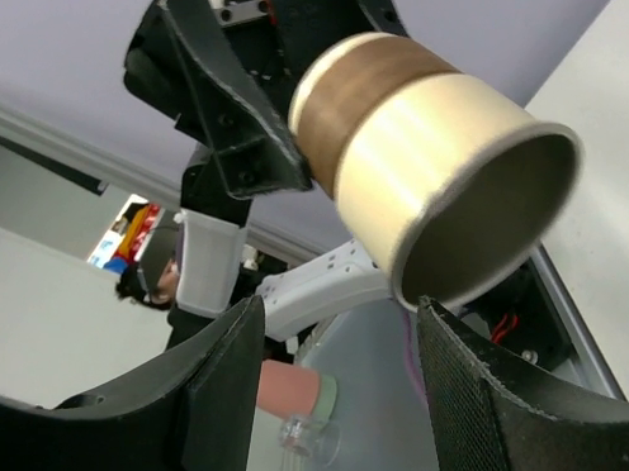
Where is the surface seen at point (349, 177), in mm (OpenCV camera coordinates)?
(11, -18, 160)

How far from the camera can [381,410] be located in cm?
62.3

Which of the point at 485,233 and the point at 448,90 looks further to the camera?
the point at 485,233

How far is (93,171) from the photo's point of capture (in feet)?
2.400

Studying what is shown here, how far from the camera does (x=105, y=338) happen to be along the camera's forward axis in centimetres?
231.6

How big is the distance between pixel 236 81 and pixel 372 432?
0.521 metres

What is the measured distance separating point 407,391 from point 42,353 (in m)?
2.040

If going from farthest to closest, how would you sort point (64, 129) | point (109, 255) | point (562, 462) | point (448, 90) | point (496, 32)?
point (109, 255) → point (64, 129) → point (496, 32) → point (448, 90) → point (562, 462)

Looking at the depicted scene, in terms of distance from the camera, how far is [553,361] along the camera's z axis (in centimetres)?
38.4

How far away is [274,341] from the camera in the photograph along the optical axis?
57.6cm

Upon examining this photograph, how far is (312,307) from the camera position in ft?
1.725

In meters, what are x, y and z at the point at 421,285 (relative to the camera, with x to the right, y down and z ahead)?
(0.036, 0.017, 0.167)

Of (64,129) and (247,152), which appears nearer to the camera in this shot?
(247,152)

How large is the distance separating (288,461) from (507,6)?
2.387 ft

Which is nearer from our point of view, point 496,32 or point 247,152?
point 247,152

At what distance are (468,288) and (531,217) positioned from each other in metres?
0.036

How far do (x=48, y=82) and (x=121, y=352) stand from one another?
185.1 centimetres

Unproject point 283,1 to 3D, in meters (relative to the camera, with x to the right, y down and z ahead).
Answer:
(-0.016, -0.119, 0.255)

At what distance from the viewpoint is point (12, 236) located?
2.513 m

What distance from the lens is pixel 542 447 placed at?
0.055m

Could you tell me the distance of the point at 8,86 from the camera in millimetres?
686

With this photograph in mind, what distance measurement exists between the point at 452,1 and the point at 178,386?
626 millimetres

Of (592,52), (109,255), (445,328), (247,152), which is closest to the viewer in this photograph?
(445,328)
